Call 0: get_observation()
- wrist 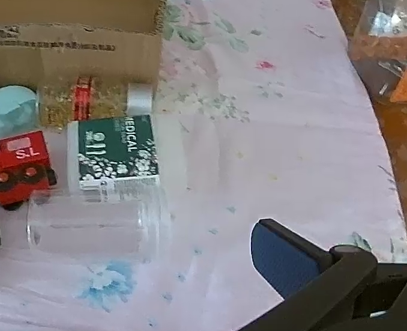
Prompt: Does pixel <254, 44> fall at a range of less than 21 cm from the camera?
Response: No

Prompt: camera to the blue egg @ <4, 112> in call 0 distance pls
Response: 33.6 cm or so.

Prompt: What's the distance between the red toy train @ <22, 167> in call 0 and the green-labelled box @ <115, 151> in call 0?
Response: approx 7.0 cm

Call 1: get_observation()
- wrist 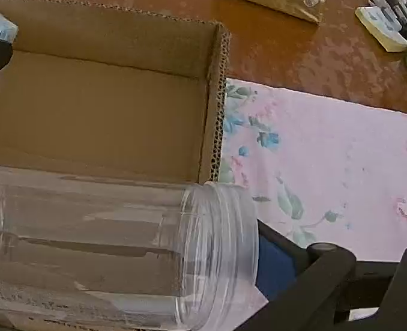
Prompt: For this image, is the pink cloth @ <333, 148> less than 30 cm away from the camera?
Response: No

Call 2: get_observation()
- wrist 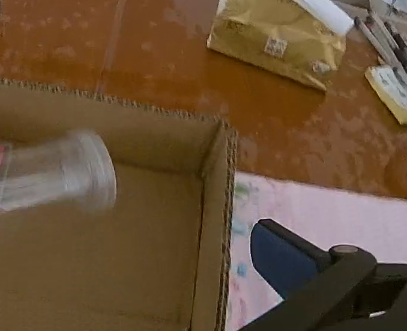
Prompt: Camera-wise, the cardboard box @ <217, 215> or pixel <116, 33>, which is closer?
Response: The cardboard box @ <217, 215>, by the look of it.

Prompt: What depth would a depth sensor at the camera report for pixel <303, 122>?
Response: It's about 41.4 cm away.

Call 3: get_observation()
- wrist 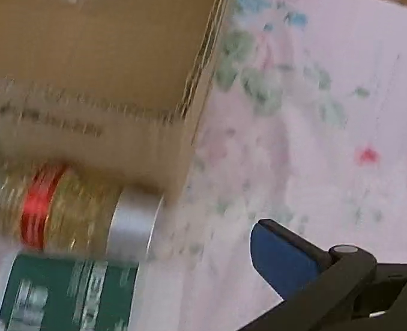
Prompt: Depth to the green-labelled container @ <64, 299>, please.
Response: Around 17.3 cm.

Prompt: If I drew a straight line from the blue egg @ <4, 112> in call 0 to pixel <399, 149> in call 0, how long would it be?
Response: Somewhere around 36.8 cm.

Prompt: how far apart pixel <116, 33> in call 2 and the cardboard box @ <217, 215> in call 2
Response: My estimate is 24.7 cm.

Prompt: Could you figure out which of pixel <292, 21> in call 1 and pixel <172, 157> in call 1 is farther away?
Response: Pixel <292, 21> in call 1, it's more distant.

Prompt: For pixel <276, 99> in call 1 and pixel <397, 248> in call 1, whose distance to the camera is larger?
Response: That would be pixel <276, 99> in call 1.

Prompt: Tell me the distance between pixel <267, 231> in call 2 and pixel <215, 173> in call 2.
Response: The distance is about 17.1 cm.

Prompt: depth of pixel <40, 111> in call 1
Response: It's roughly 34.4 cm from the lens.

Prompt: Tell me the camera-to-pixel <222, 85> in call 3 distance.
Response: 30.2 cm, roughly.

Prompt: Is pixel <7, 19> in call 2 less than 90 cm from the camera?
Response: Yes

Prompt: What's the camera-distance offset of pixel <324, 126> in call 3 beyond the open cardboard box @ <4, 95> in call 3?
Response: by 10.5 cm

